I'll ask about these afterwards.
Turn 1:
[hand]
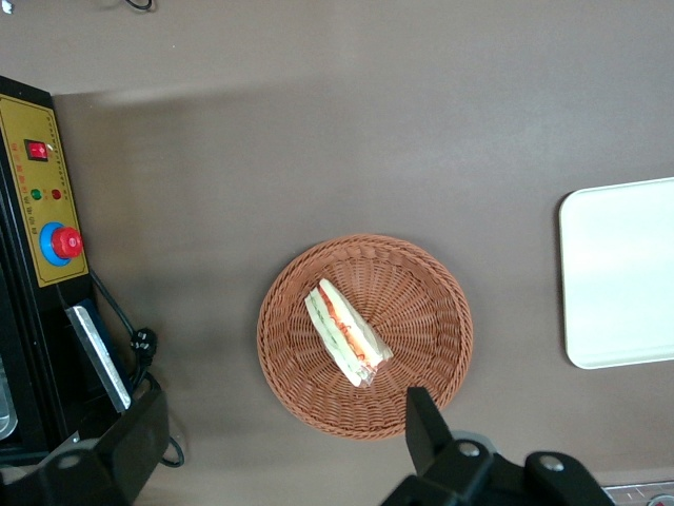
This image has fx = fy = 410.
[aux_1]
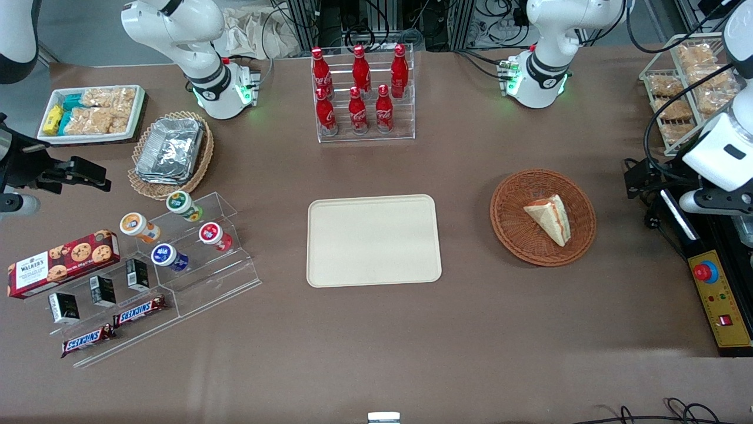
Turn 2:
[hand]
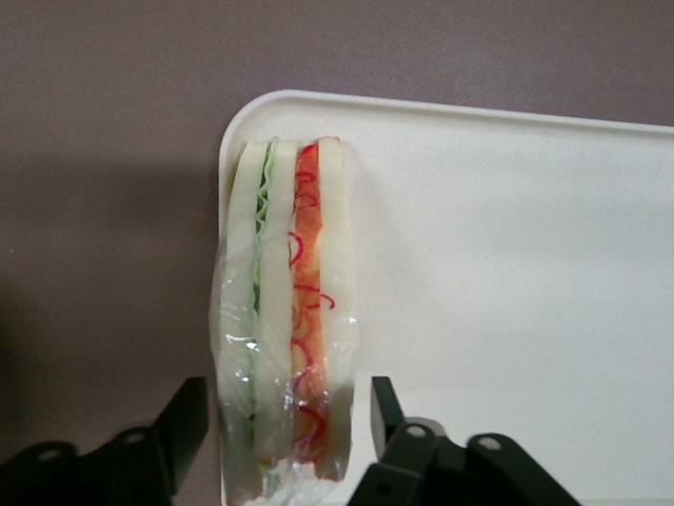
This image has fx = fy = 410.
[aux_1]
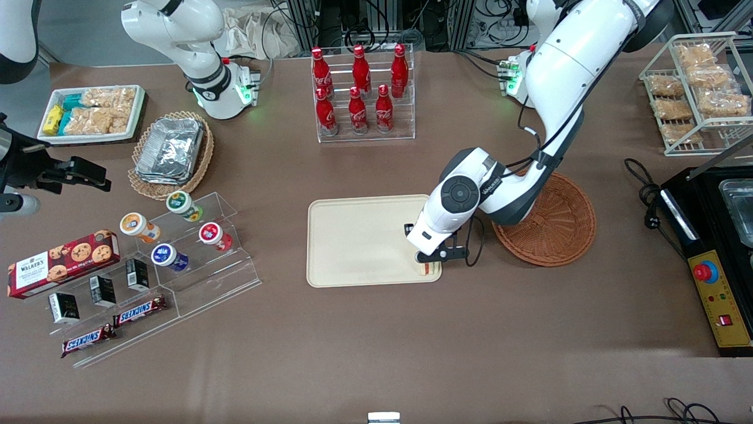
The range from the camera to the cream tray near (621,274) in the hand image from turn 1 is 584 millimetres.
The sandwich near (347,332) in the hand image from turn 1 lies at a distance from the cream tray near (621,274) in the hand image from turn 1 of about 409 millimetres.
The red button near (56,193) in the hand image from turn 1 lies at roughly 546 millimetres from the camera.
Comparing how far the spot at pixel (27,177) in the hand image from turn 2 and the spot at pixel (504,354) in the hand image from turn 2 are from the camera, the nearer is the spot at pixel (27,177) in the hand image from turn 2.
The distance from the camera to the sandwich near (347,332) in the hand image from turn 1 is 519 millimetres.
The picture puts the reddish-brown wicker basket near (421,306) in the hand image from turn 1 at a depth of 589 millimetres.
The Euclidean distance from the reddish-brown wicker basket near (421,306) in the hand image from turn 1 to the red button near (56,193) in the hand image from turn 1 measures 525 millimetres.
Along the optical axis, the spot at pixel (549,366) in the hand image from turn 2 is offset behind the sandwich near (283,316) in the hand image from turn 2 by 101 millimetres.
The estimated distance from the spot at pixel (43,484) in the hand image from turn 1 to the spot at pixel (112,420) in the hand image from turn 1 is 592 millimetres.
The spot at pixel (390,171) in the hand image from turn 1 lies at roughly 573 millimetres from the camera.
